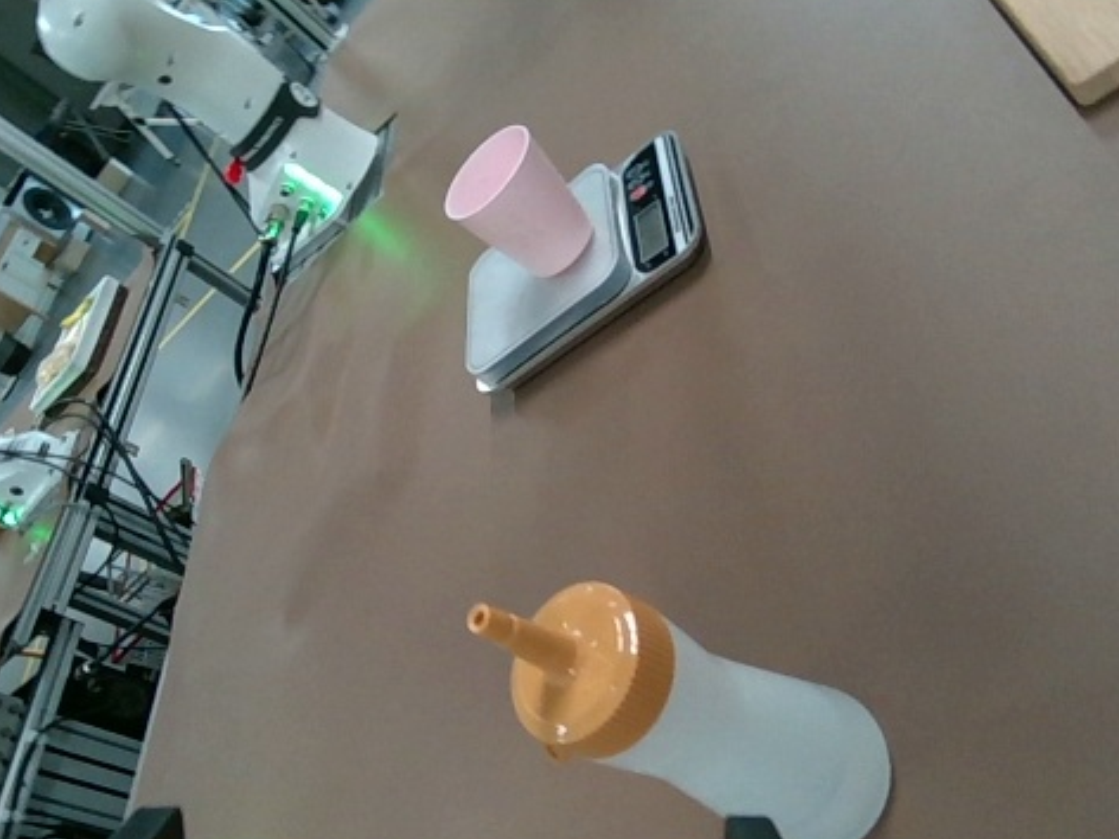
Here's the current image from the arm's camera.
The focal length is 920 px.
Q1. If this image were mirrored left-to-right, would the bottle at (x=707, y=709) then be to the right or left of the cup?
A: left B: right
A1. A

Q2. If the cup were moved halfway toward the bottle at (x=707, y=709), would it then be left of the bottle at (x=707, y=709) in the camera's view?
A: yes B: no
A2. A

Q3. If a depth map placed the bottle at (x=707, y=709) at the distance where the cup really is, would the mapped distance for the bottle at (x=707, y=709) be too low or too high?
A: too low B: too high
A3. B

Q4. Which wording, closer to or farther from, turns 'the bottle at (x=707, y=709) is ___ the lens than the cup' into a correct statement?
A: farther from B: closer to
A4. B

